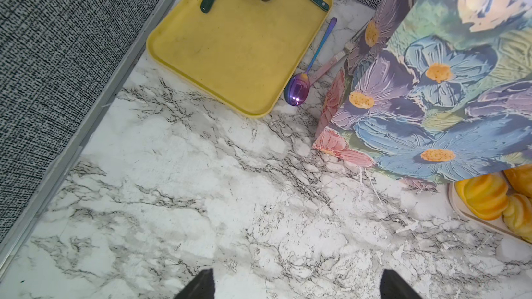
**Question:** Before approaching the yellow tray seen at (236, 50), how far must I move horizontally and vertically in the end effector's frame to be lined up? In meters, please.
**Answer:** left by 0.099 and up by 0.074

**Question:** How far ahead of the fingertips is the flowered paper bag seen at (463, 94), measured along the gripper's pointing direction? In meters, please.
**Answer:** 0.118

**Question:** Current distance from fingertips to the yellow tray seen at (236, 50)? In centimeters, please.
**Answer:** 37.1

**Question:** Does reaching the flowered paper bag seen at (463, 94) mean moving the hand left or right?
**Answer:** right

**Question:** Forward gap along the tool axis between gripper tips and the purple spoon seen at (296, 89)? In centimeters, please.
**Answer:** 31.2

